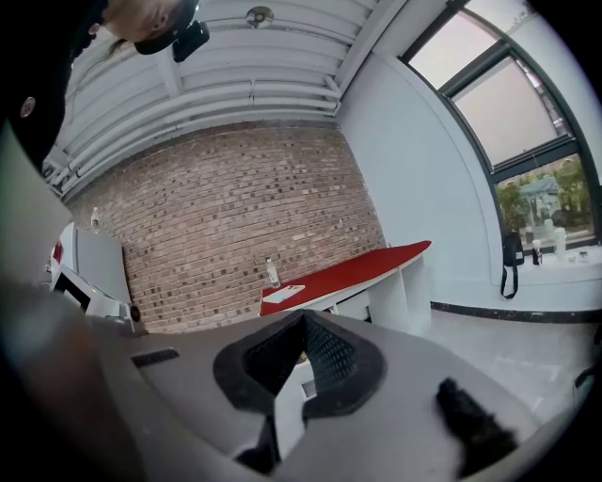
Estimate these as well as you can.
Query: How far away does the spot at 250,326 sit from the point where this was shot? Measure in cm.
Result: Looks like 7.5 cm.
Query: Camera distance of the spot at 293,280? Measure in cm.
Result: Depth: 117.0 cm.
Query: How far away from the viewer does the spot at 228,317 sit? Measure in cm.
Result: Close to 100.5 cm.
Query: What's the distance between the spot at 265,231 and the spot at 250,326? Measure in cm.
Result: Close to 117.0 cm.
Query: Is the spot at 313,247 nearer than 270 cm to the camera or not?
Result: yep
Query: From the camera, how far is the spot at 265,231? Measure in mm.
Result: That's 1197 mm.
